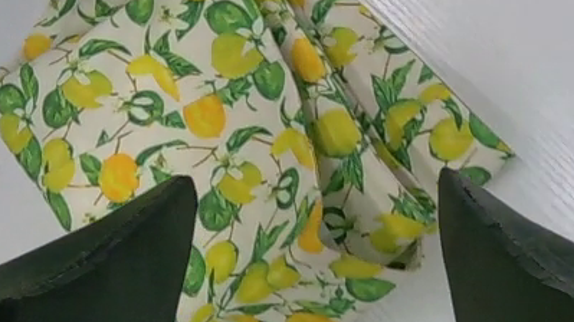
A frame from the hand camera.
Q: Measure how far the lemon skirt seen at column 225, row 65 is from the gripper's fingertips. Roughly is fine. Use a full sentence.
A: The distance from the fingertips to the lemon skirt seen at column 225, row 65 is 5 inches.
